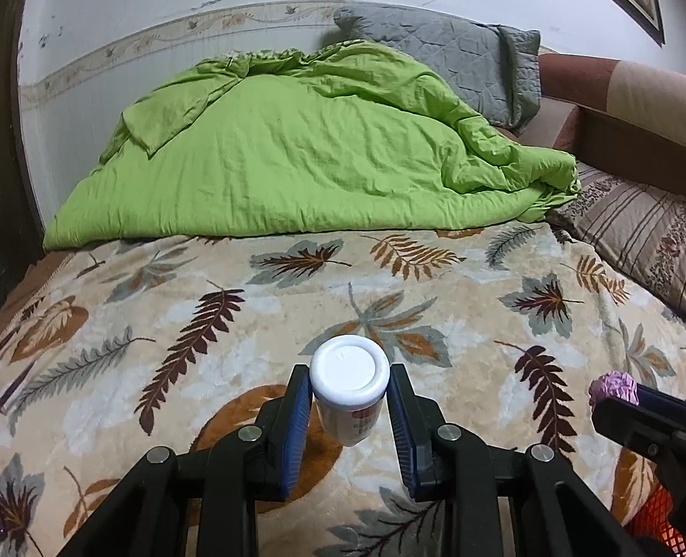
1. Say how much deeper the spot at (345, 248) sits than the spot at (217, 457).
about 17 in
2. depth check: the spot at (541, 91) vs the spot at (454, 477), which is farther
the spot at (541, 91)
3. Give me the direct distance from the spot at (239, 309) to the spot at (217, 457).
about 12 in
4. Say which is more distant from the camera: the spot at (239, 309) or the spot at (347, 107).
the spot at (347, 107)
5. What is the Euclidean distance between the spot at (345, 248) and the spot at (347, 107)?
about 15 in
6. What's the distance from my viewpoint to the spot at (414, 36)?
about 26 in
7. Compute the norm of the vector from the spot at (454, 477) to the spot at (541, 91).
about 43 in
